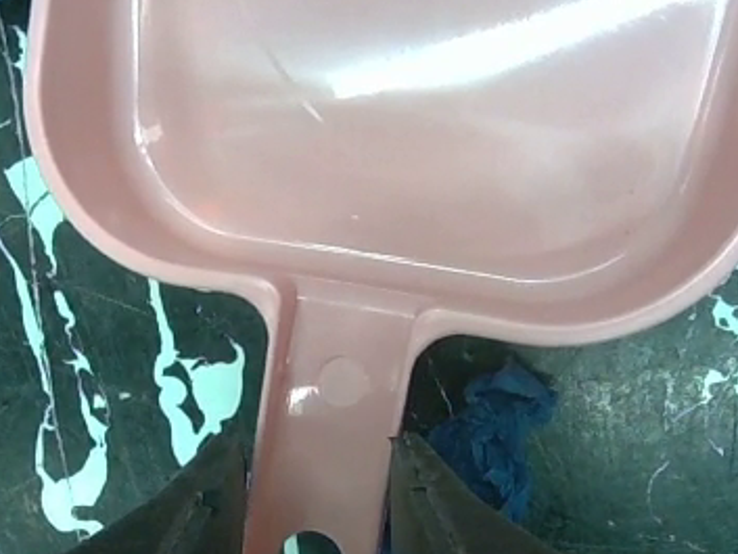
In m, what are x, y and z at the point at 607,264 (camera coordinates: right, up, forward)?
(0.047, 0.002, 0.167)

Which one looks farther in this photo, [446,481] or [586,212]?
[586,212]

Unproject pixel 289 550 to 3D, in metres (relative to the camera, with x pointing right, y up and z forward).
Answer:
(-0.019, -0.066, 0.192)

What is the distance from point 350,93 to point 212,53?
0.031 metres

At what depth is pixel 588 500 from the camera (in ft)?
0.588

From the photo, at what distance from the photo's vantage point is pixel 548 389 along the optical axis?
6.66 inches

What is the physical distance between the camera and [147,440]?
0.634 feet

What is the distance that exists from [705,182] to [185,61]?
0.353 ft

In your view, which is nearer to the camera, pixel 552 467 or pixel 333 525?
pixel 333 525

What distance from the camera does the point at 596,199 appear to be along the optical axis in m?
0.167

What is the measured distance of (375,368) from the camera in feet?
0.477

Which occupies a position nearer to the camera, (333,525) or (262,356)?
(333,525)

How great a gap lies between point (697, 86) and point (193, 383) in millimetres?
124

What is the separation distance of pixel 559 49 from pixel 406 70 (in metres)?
0.030

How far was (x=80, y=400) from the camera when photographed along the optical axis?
19.5 centimetres

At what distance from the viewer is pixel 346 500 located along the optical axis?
0.146 m

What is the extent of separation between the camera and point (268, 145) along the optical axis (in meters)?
0.175

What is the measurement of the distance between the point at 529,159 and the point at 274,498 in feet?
0.274

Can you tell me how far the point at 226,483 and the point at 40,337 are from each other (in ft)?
0.331

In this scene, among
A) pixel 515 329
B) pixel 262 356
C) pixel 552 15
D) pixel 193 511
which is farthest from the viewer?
pixel 262 356

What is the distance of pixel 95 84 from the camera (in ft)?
0.558

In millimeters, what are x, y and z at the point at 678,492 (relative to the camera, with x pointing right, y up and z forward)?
(67, -47, 176)

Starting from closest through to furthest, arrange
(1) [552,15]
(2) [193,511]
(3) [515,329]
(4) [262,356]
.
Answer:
(2) [193,511], (3) [515,329], (1) [552,15], (4) [262,356]
